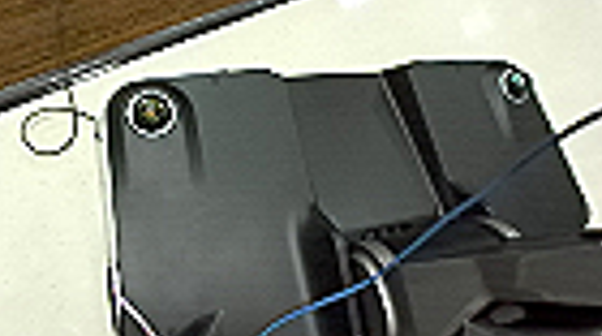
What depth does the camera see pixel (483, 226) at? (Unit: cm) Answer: Roughly 43 centimeters
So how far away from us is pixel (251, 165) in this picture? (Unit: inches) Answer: Roughly 18 inches
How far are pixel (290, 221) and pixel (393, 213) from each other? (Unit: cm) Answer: Roughly 16 centimeters
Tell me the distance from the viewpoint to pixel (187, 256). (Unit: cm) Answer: Roughly 40 centimeters
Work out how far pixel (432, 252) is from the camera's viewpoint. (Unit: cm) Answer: Roughly 37 centimeters
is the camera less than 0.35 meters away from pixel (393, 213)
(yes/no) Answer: No
